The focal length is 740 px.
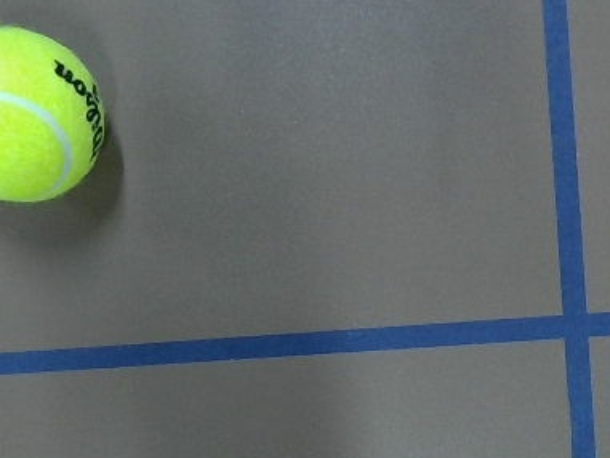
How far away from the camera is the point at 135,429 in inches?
13.03

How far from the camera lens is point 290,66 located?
334 millimetres

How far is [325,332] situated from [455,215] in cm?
7.7

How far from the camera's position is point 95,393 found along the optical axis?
13.12 inches

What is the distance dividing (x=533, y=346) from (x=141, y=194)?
18.7 centimetres

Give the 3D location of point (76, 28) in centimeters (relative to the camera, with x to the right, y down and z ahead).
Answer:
(-10.4, -9.1, 34.3)

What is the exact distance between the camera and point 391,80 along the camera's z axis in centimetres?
33.0

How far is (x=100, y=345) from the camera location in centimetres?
33.4

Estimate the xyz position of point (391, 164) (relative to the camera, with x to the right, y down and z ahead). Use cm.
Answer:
(3.8, -2.8, 32.8)

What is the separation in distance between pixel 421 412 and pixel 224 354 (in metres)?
0.091

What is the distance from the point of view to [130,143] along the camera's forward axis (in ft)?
1.109

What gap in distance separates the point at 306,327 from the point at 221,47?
131mm

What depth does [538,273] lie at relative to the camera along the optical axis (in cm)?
32.0

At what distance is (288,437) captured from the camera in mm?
325

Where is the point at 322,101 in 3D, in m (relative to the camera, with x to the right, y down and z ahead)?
(0.008, -0.056, 0.332)

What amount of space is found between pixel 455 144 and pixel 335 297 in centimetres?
8.5

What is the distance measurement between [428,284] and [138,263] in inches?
5.14

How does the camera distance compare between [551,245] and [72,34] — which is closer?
[551,245]

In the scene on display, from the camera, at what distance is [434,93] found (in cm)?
32.8
